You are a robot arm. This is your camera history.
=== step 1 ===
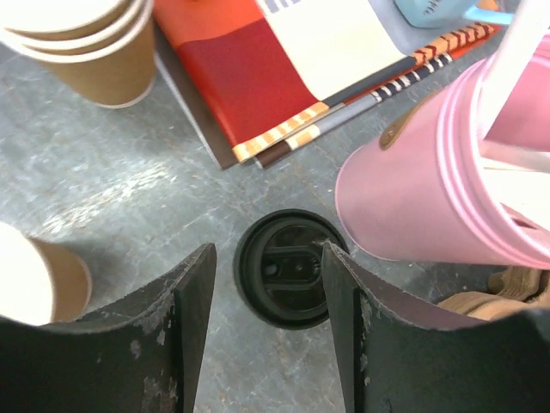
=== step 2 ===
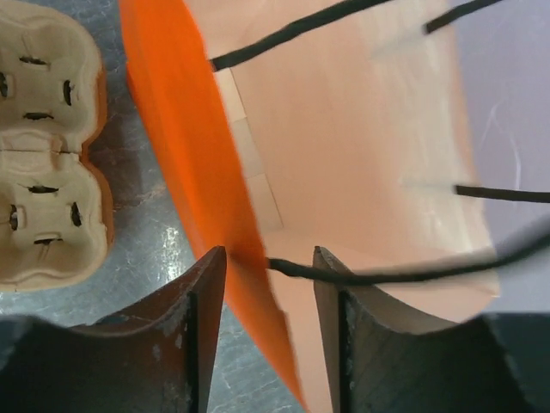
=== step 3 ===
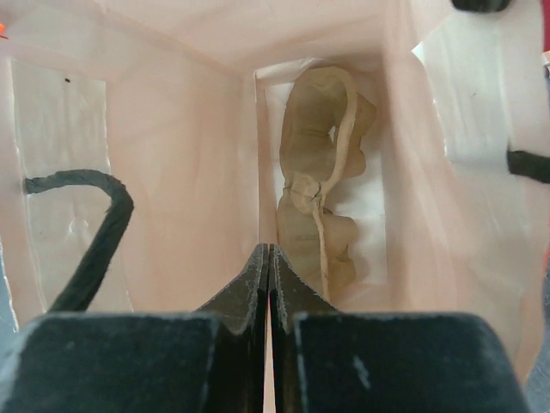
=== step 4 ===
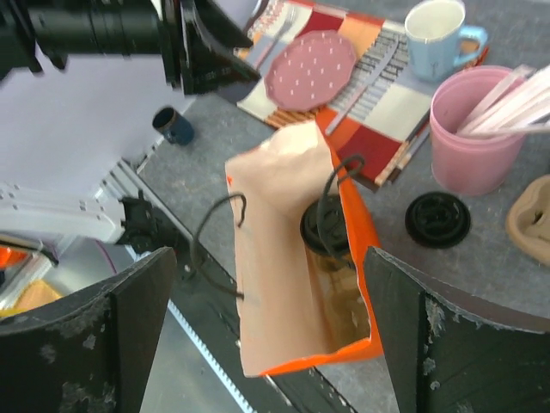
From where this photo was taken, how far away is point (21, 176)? About 731 mm
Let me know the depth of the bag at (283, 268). About 425 mm
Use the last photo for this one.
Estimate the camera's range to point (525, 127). About 336 mm
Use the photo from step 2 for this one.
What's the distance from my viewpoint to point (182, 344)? About 80 mm
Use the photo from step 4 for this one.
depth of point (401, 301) About 107 mm
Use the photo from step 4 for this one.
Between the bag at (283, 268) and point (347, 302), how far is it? About 138 mm
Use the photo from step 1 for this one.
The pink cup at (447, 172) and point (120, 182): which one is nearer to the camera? The pink cup at (447, 172)
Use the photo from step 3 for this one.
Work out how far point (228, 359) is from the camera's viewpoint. About 40 mm
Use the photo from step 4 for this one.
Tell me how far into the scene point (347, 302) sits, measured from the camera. About 498 mm
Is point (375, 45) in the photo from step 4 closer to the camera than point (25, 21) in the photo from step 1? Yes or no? No
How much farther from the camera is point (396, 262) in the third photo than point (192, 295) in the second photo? 217 mm
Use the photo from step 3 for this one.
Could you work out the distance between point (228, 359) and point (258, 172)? About 309 mm
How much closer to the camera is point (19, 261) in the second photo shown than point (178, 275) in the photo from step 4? 388 mm
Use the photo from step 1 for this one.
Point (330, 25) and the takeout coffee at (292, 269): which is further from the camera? Point (330, 25)
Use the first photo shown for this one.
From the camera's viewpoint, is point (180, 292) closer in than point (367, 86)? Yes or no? Yes
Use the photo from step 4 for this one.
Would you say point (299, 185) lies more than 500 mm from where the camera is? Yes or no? No
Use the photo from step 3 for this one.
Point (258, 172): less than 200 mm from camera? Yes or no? No
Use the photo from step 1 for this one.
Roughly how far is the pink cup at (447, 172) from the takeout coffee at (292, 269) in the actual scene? About 126 mm
